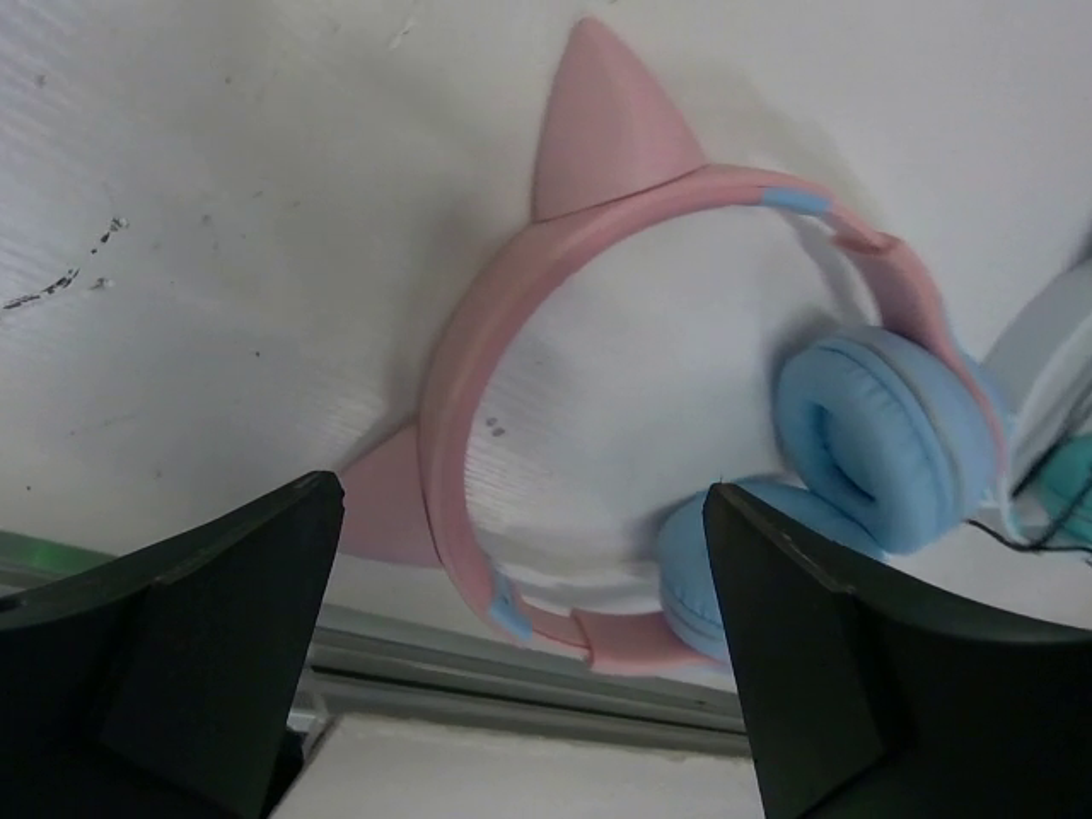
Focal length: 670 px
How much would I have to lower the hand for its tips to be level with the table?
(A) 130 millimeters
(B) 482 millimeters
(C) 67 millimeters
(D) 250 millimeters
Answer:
C
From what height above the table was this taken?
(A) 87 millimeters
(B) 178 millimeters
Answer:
B
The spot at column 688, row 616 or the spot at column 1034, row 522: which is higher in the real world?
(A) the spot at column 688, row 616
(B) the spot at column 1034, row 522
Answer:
A
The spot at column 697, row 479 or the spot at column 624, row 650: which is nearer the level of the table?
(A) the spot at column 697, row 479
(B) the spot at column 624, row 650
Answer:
A
